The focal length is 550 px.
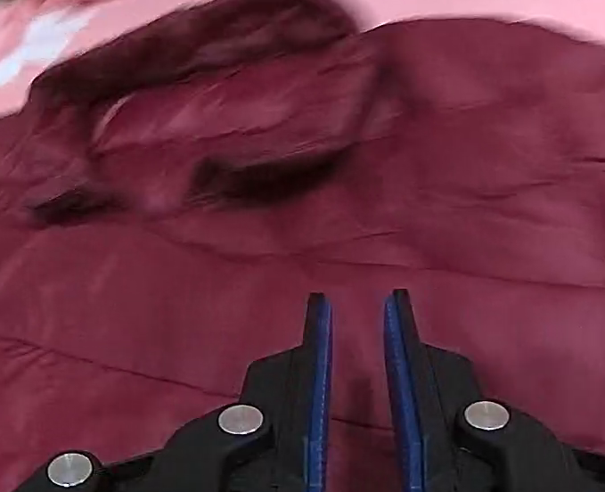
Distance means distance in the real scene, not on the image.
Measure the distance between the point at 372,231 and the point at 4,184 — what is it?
0.239 metres

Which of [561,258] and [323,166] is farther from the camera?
[323,166]

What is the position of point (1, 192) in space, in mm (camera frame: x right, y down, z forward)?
(-189, -28, 307)

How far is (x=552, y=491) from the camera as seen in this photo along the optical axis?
0.062 metres

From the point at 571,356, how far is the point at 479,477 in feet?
0.294

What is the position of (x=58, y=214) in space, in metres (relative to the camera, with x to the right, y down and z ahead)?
(-0.132, -0.014, 0.277)

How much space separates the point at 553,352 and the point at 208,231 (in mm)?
154

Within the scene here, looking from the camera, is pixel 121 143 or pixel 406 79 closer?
pixel 406 79

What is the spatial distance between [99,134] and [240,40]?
103 mm

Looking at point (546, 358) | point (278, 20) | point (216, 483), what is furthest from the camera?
point (278, 20)

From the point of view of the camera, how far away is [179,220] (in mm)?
252

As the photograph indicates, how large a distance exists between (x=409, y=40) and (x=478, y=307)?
5.64 inches

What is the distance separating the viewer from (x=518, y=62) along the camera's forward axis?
8.55 inches

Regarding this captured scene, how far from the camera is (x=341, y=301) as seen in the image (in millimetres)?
185

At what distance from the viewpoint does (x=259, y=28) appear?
293 mm

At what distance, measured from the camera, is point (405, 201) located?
212 millimetres

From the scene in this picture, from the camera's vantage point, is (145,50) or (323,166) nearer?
(323,166)

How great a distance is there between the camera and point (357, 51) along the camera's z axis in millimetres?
246

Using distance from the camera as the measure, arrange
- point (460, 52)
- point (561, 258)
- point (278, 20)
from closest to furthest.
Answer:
point (561, 258)
point (460, 52)
point (278, 20)

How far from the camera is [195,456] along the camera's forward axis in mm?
73

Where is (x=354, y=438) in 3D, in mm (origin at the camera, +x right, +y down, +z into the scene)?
(14, 55, 149)

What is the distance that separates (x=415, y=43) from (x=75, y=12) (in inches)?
14.72

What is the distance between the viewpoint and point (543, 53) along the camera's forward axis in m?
0.214
